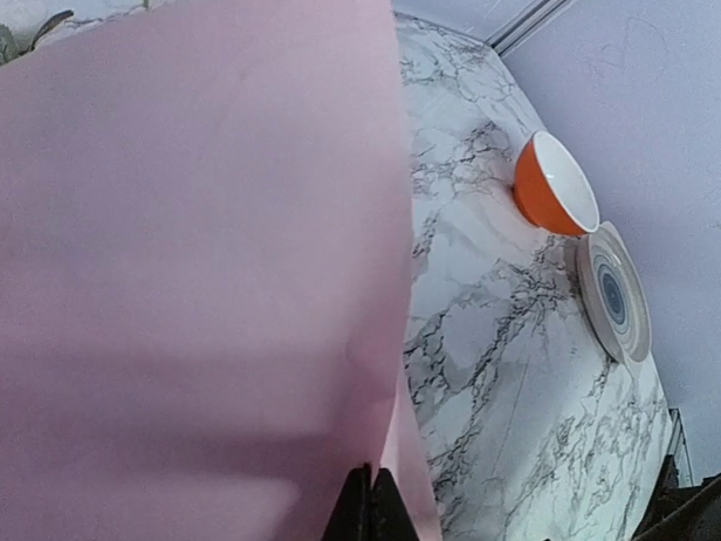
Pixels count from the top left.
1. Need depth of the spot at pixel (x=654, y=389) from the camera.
About 457 mm.
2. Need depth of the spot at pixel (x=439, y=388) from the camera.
About 241 mm.
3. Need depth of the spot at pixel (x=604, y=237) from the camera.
About 465 mm.
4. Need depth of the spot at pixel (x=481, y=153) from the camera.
About 383 mm.
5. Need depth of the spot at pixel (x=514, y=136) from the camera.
About 453 mm.
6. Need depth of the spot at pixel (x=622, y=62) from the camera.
About 478 mm.
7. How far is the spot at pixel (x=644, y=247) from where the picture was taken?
About 527 mm.
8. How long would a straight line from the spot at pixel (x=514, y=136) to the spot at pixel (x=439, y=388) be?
About 354 mm.
